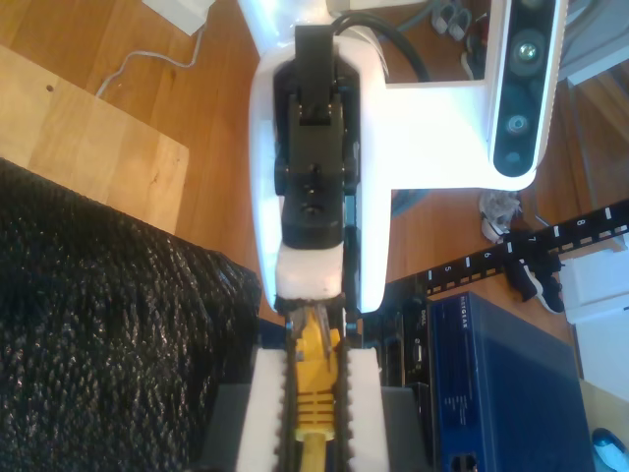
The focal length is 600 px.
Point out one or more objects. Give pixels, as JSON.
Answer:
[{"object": "yellow boot", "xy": [314, 388]}]

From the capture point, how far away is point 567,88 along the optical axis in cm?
399.5

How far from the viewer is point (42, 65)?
1.550m

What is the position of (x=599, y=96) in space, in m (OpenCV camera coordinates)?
(1.775, -0.871, 3.863)

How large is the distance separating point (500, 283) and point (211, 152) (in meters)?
1.822

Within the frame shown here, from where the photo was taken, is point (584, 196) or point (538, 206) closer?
point (538, 206)

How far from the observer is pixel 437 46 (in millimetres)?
3428

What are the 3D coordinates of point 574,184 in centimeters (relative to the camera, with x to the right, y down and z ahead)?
(151.3, -29.1, 361.1)

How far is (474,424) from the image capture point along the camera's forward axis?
50.9cm

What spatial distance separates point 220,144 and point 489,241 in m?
1.825

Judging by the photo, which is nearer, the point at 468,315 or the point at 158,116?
the point at 468,315

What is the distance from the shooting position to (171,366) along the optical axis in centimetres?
55.5

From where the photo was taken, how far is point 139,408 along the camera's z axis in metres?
0.523

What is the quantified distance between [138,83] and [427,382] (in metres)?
1.478

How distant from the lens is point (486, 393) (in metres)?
0.522

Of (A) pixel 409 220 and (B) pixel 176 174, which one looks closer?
(B) pixel 176 174

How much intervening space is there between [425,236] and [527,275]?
78.0cm

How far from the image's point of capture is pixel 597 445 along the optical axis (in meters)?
0.704
